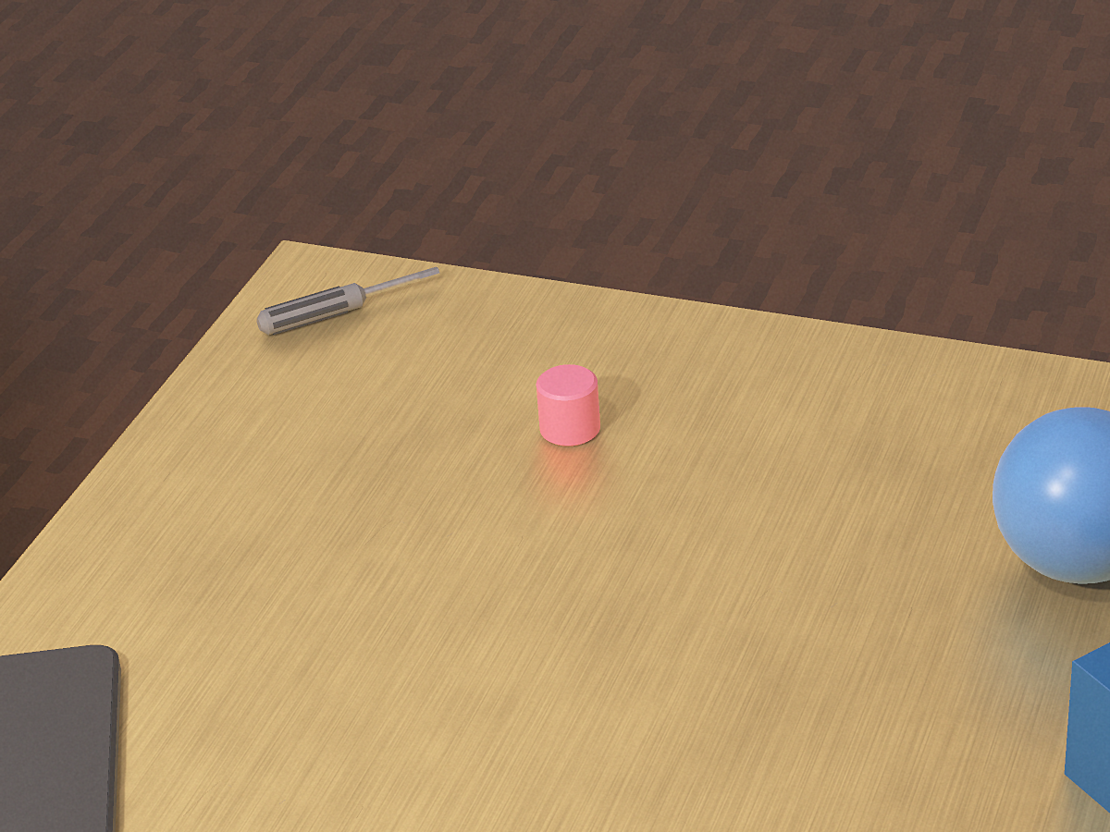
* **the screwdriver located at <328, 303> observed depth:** 116 cm
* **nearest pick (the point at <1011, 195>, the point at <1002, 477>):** the point at <1002, 477>
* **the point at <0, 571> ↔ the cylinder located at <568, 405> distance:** 120 cm
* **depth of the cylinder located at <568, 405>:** 107 cm
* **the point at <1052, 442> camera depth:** 96 cm
